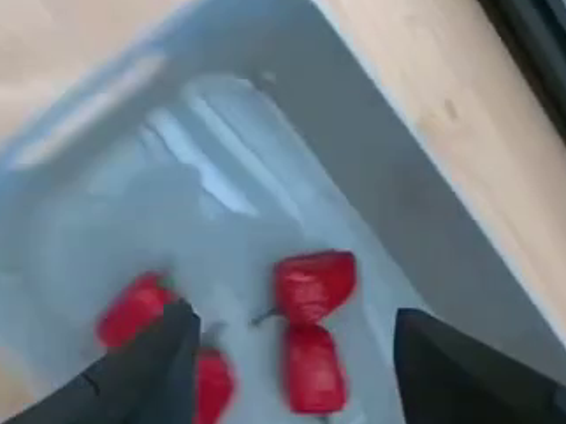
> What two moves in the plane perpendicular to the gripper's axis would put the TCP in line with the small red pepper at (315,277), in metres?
right: 0.015, down: 0.043
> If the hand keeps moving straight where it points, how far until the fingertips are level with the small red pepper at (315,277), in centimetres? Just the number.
11.3
